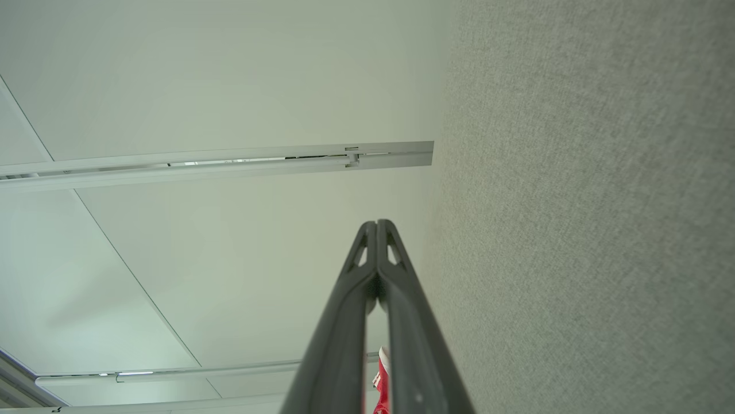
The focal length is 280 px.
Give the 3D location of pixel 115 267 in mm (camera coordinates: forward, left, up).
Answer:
(849, 777, -191)

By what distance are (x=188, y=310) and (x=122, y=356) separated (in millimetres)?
381

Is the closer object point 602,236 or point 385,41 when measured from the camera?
point 602,236

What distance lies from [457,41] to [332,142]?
47.5 centimetres

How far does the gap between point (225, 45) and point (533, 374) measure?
0.748 m

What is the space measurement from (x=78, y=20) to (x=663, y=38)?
35.64 inches

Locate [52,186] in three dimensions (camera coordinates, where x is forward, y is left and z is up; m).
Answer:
(0.699, 0.822, 0.048)

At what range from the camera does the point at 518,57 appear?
0.193 meters

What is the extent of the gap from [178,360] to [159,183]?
2.746 feet

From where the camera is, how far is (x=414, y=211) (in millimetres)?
880

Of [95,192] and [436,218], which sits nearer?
[436,218]

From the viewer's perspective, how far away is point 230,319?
3.635ft

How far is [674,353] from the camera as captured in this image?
4.22 inches

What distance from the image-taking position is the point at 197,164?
0.745 m

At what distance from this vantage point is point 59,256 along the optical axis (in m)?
0.811

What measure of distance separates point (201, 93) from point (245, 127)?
118mm

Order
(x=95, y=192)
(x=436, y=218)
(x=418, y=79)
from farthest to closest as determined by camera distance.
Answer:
(x=95, y=192) → (x=418, y=79) → (x=436, y=218)

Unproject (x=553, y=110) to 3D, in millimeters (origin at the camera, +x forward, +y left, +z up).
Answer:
(163, -109, 55)

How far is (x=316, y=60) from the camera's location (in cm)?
62.9

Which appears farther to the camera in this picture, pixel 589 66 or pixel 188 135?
pixel 188 135

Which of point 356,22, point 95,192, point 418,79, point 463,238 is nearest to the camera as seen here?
point 463,238

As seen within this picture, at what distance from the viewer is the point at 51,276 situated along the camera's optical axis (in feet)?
2.789

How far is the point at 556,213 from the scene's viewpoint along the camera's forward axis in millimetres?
166
